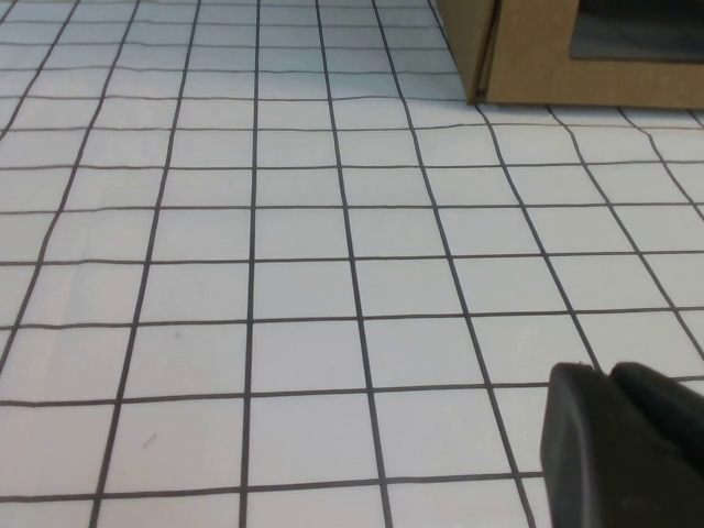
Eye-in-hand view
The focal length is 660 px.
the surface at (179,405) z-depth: 24.9 centimetres.
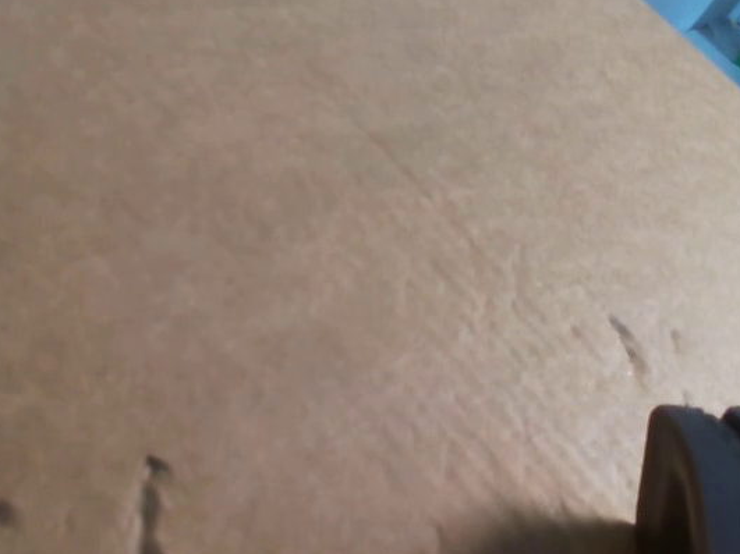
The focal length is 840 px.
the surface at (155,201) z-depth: 11.5 centimetres.
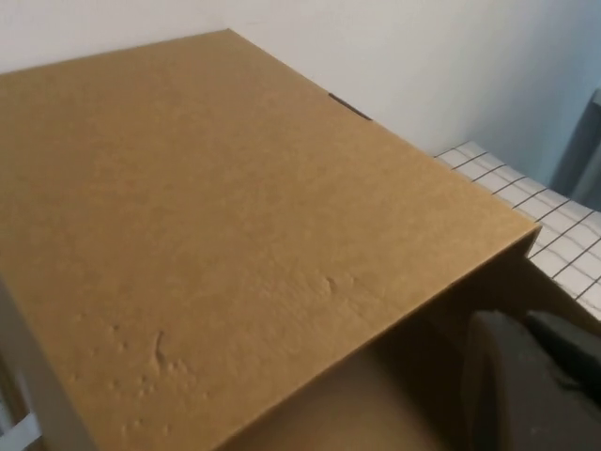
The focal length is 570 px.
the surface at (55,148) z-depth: 35.9 centimetres.
